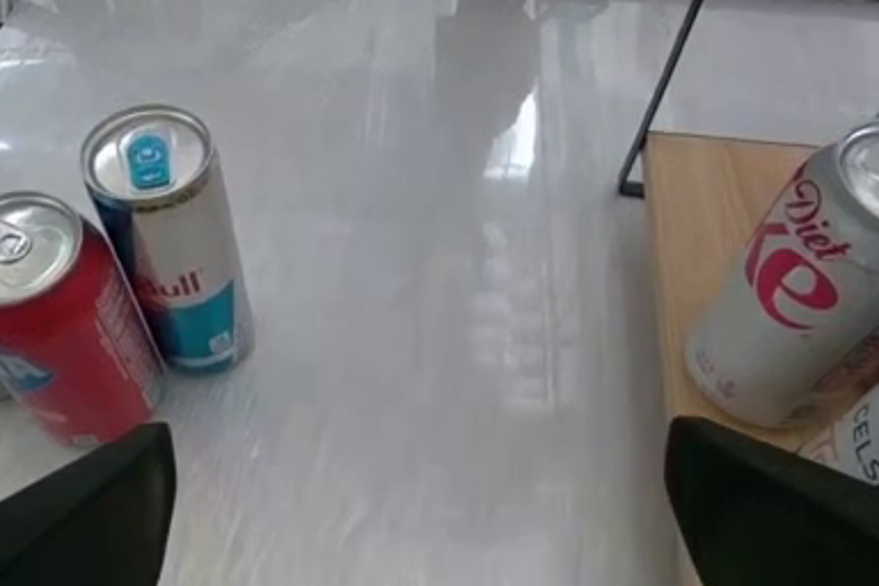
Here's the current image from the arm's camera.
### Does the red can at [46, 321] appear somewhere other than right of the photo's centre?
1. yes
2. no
1

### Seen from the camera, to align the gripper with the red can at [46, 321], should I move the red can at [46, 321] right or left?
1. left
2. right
2

